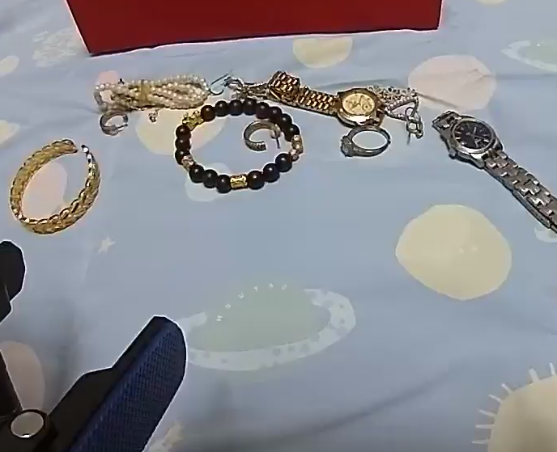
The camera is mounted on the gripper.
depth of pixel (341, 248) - 20.6 cm
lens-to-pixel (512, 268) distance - 18.5 cm
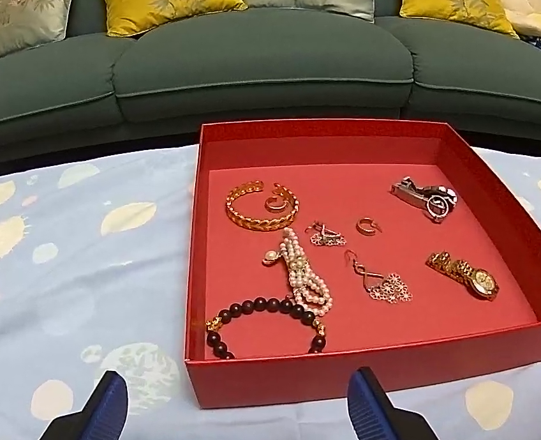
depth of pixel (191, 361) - 15.9 cm
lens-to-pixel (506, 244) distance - 27.4 cm
